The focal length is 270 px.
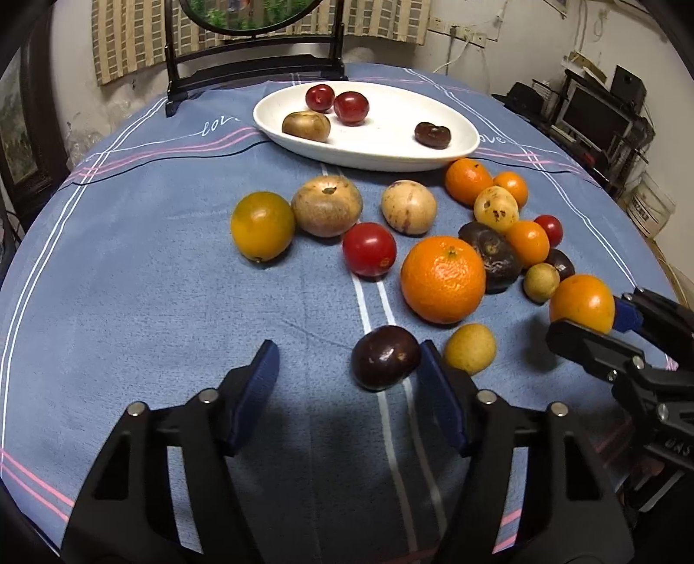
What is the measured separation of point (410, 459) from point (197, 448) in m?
0.086

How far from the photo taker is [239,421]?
68 mm

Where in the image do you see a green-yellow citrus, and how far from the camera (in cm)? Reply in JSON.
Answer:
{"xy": [262, 226], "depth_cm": 13.4}

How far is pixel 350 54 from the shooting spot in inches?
33.86

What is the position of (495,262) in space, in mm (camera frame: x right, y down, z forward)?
(89, -8, 142)

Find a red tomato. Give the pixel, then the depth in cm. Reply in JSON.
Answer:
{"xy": [369, 249], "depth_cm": 13.7}

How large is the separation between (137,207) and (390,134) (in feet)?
0.891

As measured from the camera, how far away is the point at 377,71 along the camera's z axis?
0.508 metres

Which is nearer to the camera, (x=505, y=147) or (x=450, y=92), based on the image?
(x=505, y=147)

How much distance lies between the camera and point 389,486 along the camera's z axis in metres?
0.084

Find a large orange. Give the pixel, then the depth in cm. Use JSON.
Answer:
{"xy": [442, 280], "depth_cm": 11.6}

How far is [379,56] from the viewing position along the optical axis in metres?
0.880

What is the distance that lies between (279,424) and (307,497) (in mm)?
35

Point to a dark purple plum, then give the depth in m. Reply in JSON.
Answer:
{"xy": [384, 356], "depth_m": 0.102}

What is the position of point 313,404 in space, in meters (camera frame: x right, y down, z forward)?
(-0.014, 0.057, 0.107)

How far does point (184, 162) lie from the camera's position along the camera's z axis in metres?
0.217

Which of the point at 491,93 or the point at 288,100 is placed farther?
the point at 491,93

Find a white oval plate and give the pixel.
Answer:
[390,152]

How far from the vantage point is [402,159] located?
187mm

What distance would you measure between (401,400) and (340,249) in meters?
0.095

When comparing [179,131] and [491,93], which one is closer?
[179,131]

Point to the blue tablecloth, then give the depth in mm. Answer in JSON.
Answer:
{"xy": [173, 303], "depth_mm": 129}

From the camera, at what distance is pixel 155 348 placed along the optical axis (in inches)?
4.40
